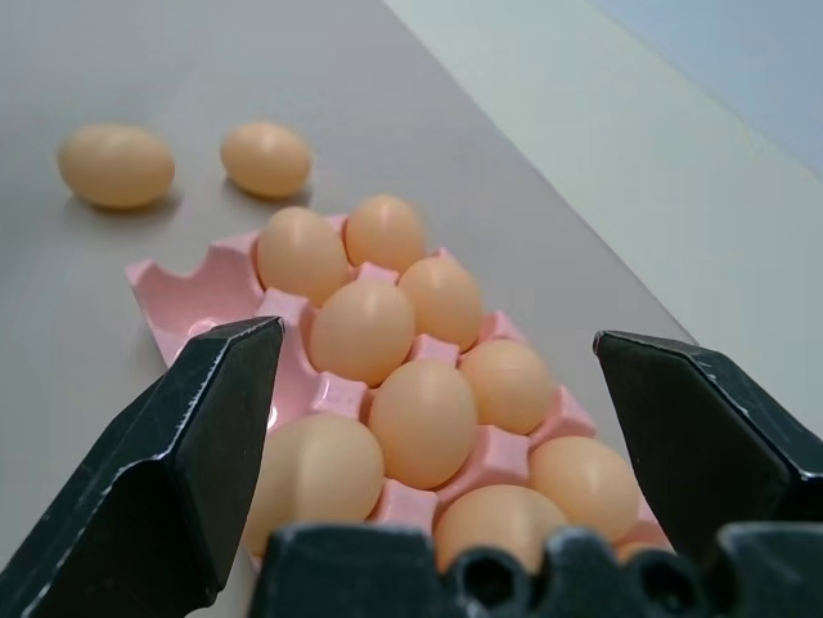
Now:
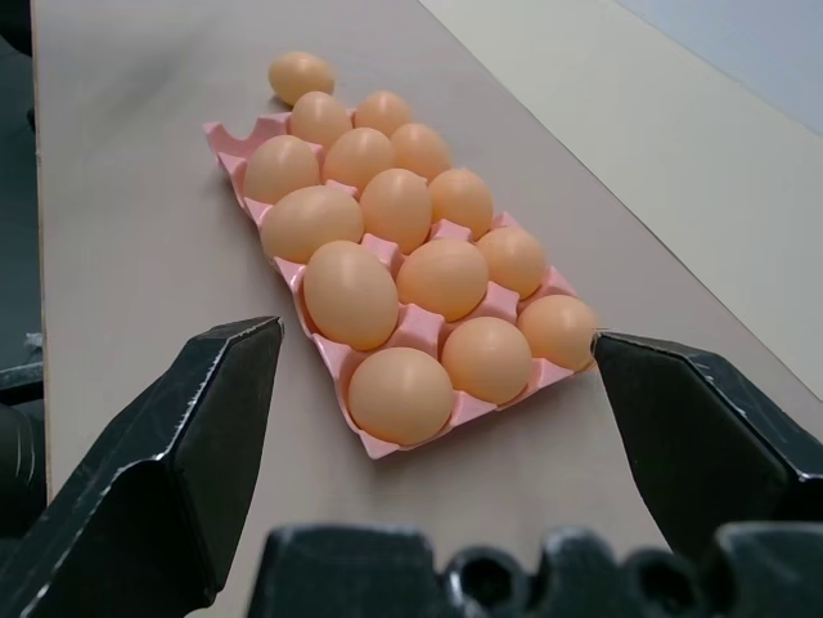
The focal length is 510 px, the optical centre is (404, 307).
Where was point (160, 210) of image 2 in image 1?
[62, 408]
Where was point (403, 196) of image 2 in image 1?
[441, 411]
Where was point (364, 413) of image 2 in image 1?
out of view
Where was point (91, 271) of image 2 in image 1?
out of view
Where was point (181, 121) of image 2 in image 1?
[95, 232]
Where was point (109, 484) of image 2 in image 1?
on the gripper
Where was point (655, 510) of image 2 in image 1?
on the gripper
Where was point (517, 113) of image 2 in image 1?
[528, 184]
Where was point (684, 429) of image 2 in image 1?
on the gripper
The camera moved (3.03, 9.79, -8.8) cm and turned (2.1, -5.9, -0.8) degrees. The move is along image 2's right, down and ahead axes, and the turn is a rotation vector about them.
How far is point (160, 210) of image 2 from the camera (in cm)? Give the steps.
Same point in image 1: (62, 408)
Lens distortion: small
Without the rotation = (62, 408) rotated by (-2.1, 5.9, 0.8) degrees = (130, 417)
Shift in y = 417 − 210 = 207 px
Pixels from centre = 417 − 307 = 110 px
Depth = (focal length × move down − pixels from centre × move ahead) / shift = (510 × 9.79 − 110 × (-8.8)) / 207 = (4992.9 − (-968)) / 207 = 5960.9 / 207 = 28.8 cm
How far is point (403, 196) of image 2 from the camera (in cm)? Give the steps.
Same point in image 1: (441, 411)
Lens distortion: small
Without the rotation = (441, 411) rotated by (-2.1, 5.9, 0.8) degrees = (493, 433)
Shift in y = 433 − 196 = 237 px
Pixels from centre = 433 − 307 = 126 px
Depth = (focal length × move down − pixels from centre × move ahead) / shift = (510 × 9.79 − 126 × (-8.8)) / 237 = (4992.9 − (-1108.8)) / 237 = 6101.7 / 237 = 25.7 cm
